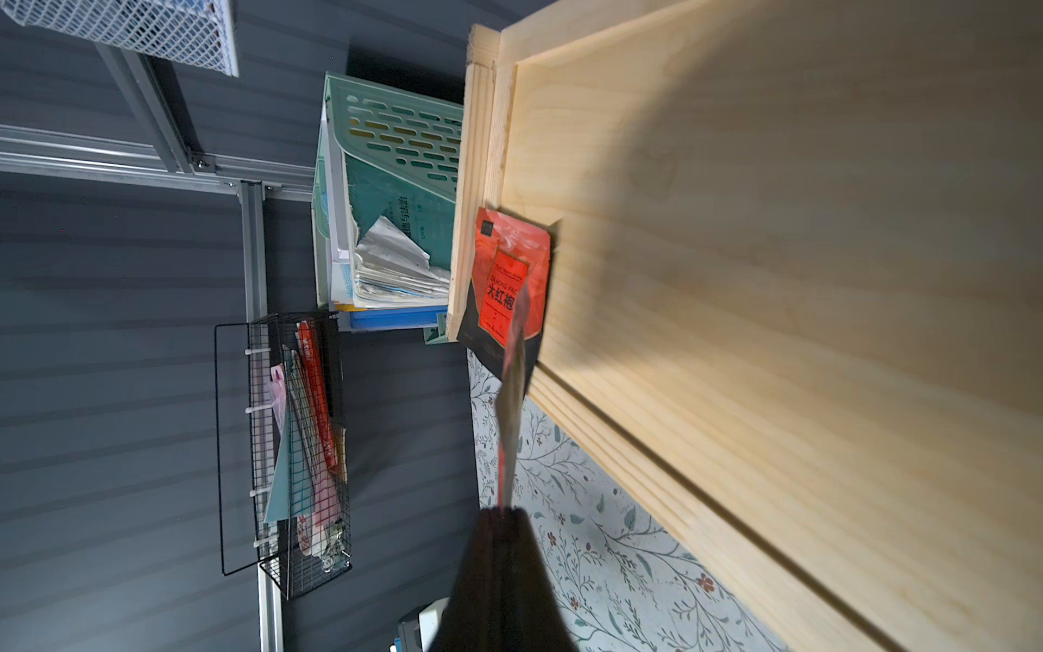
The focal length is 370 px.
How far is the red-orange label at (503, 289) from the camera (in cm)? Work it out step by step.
Actual size ≈ 4.6 cm
Opposite edges: (490, 333), (513, 257)
Apparent size = √((513 − 490)² + (333 − 257)²) = 79 px
Distance from the camera = focal length × actual size / apparent size = 370 × 4.6 / 79 = 21.5 cm
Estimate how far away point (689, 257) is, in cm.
12.0
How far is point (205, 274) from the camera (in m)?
0.586
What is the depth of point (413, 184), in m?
0.412
